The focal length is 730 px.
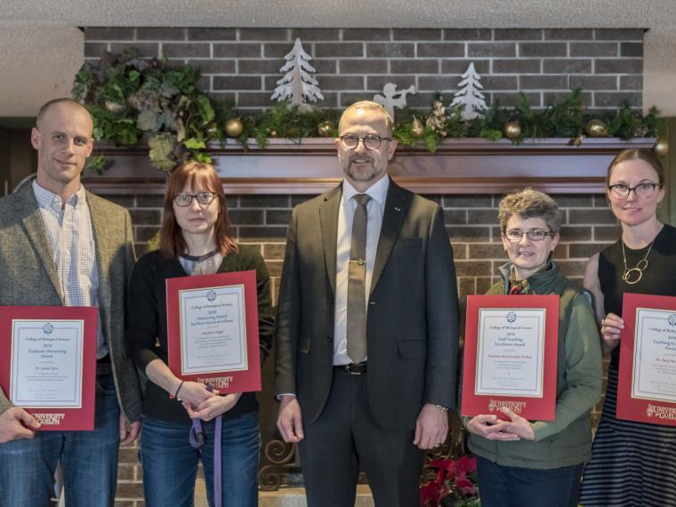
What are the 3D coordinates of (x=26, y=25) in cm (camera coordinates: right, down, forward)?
(-150, -110, 354)

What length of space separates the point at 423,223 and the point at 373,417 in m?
0.62

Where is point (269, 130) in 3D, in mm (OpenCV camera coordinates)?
(-314, -569, 3370)

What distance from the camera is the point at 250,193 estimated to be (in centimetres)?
343

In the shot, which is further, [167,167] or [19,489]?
[167,167]

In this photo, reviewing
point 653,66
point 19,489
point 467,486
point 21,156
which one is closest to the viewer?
point 19,489

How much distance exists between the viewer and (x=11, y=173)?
7.62 m

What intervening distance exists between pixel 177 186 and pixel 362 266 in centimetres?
64

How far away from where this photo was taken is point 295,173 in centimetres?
341

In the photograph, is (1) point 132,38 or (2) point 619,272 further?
(1) point 132,38

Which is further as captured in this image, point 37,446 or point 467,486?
point 467,486

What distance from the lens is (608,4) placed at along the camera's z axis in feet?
10.4

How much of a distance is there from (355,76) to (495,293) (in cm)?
168

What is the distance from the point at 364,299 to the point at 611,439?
877 mm

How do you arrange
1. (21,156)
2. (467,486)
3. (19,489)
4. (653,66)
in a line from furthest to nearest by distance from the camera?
1. (21,156)
2. (653,66)
3. (467,486)
4. (19,489)

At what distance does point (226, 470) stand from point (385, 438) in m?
0.50

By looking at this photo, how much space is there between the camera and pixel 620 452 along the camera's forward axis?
2.20m

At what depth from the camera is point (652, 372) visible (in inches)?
83.6

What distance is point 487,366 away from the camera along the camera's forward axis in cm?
211

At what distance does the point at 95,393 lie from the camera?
232cm

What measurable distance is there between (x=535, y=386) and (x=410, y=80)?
6.33 feet

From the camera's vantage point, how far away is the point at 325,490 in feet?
7.39

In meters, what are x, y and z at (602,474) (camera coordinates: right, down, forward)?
(0.81, 0.68, 2.22)
